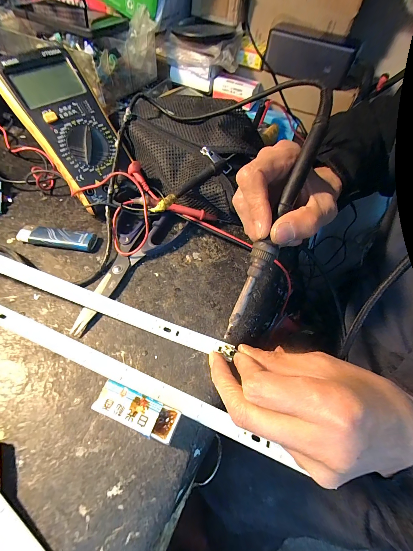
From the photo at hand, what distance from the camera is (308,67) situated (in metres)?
0.363

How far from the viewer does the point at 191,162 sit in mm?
279

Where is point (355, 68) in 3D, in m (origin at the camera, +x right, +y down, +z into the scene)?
(0.219, -0.302, 0.355)

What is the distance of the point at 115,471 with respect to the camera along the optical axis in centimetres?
16.6

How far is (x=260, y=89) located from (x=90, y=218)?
13.92 inches

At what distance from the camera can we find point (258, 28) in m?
0.396

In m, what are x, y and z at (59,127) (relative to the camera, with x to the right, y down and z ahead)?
(-0.159, -0.161, 0.263)

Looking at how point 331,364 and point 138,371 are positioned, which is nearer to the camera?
point 331,364

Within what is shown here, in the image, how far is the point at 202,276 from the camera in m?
0.261

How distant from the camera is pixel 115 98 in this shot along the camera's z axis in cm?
35.3

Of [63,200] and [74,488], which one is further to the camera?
[63,200]

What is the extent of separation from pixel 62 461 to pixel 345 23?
0.605 m

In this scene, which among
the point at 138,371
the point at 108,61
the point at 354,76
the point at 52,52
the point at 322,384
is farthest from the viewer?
the point at 354,76

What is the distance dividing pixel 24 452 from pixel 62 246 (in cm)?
18.5

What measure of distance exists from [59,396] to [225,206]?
226mm

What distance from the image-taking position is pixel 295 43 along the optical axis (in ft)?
1.176

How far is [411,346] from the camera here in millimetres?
281

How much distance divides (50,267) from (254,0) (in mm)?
496

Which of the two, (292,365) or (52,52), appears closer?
(292,365)

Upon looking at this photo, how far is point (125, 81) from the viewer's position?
0.352 m

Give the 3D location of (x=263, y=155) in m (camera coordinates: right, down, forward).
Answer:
(0.045, -0.094, 0.191)

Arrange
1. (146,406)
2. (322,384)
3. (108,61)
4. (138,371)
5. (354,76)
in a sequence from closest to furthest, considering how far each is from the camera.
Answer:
1. (322,384)
2. (146,406)
3. (138,371)
4. (108,61)
5. (354,76)

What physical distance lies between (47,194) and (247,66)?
14.58 inches
